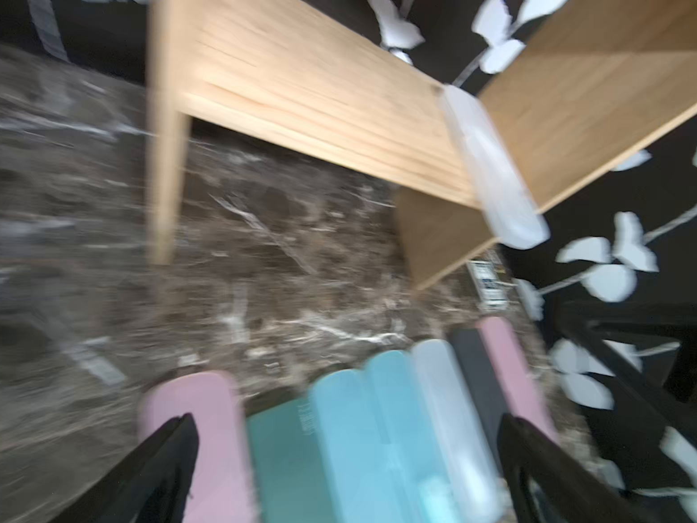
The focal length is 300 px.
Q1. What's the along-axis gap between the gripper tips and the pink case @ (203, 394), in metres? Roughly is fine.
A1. 0.14m

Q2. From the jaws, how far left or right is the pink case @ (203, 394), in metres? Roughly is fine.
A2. left 0.14m

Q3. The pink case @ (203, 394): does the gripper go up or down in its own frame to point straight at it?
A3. down

